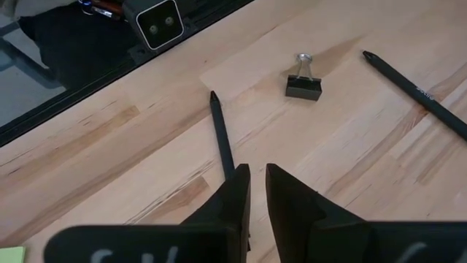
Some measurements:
the binder clip fingertip range = 145 millimetres
finger-to-black pen @ [425, 99] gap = 213 millimetres
